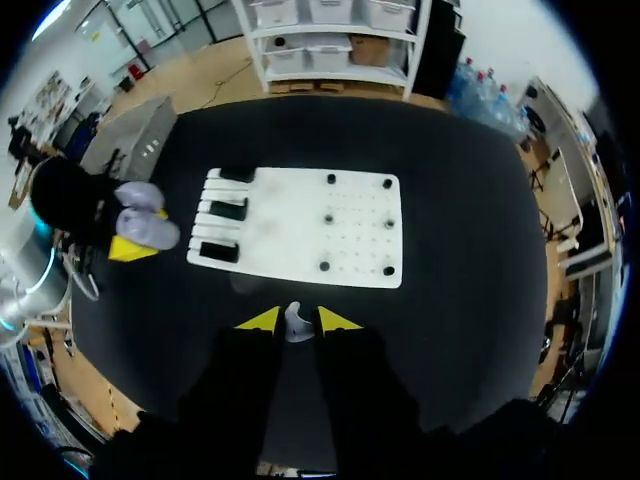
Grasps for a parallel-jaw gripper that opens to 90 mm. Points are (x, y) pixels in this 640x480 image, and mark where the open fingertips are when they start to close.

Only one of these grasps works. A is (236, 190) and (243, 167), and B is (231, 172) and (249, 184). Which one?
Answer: A

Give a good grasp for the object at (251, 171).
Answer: [[235, 193], [244, 164]]

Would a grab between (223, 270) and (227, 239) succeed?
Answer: Yes

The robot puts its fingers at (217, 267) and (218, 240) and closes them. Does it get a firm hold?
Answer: Yes

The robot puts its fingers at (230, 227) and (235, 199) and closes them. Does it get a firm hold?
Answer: Yes

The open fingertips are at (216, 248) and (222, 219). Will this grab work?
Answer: No

